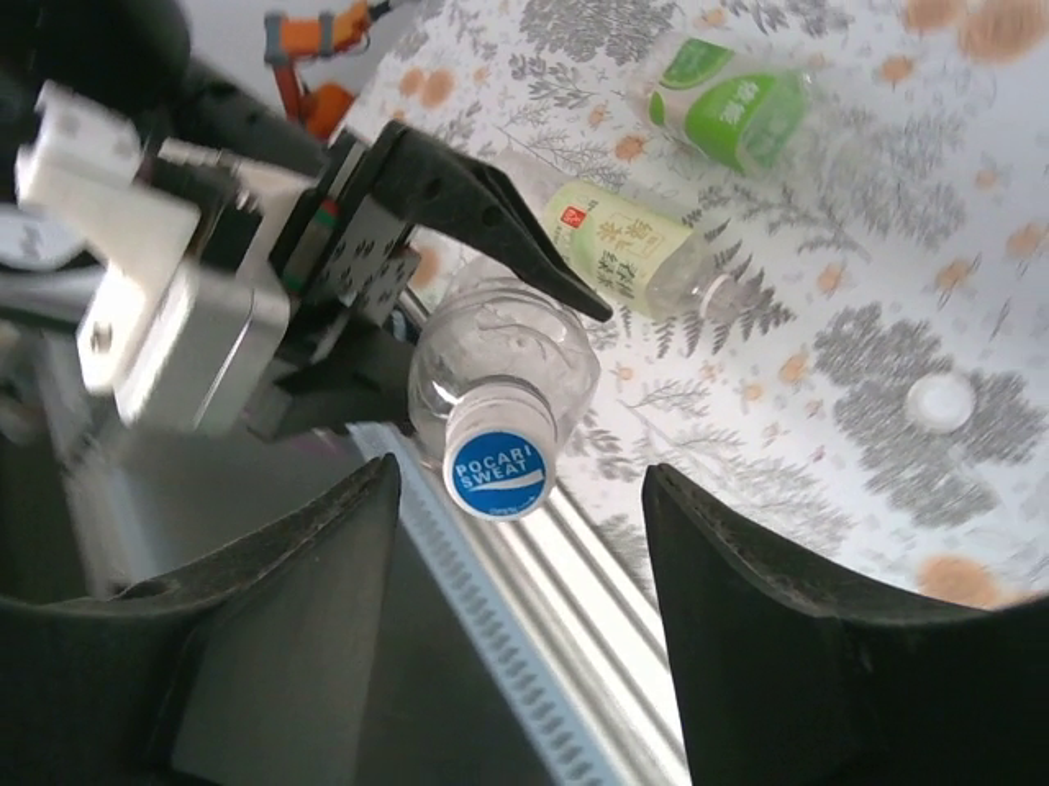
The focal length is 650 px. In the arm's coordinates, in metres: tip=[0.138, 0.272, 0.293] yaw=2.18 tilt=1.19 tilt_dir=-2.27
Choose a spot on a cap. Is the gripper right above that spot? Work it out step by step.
Cap: at (500, 438)
Where the gripper would land: (556, 479)
Gap right in the image ≈ -0.010 m
Gap up in the image ≈ 0.010 m
Image right, in the arm's axes = (cos(yaw), sin(yaw)) = (cos(2.18), sin(2.18)) = (-0.572, 0.820)
Image up, in the arm's axes = (-sin(yaw), cos(yaw)) = (-0.820, -0.572)
Move = gap right × image right + gap up × image up = -0.010 × (-0.572, 0.820) + 0.010 × (-0.820, -0.572) = (-0.002, -0.014) m
Goal = tip + move = (0.138, 0.272) + (-0.002, -0.014) = (0.136, 0.258) m
Length of the move = √((-0.002)² + (-0.014)²) = 0.014 m
Lined up (within 0.02 m)? 0.014 < 0.02, so yes
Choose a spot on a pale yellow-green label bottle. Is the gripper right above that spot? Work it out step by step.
Pale yellow-green label bottle: at (610, 238)
Where the gripper would land: (556, 479)
Gap right in the image ≈ -0.078 m (measured parallel to the ground, though from here the point appears right of the landing spot)
Gap up in the image ≈ 0.176 m
Image right, in the arm's axes = (cos(yaw), sin(yaw)) = (cos(2.18), sin(2.18)) = (-0.572, 0.820)
Image up, in the arm's axes = (-sin(yaw), cos(yaw)) = (-0.820, -0.572)
Move = gap right × image right + gap up × image up = -0.078 × (-0.572, 0.820) + 0.176 × (-0.820, -0.572) = (-0.100, -0.165) m
Goal = tip + move = (0.138, 0.272) + (-0.100, -0.165) = (0.038, 0.107) m
Length of the move = √((-0.100)² + (-0.165)²) = 0.193 m
Lined up (within 0.02 m)? 0.193 ≥ 0.02, so no
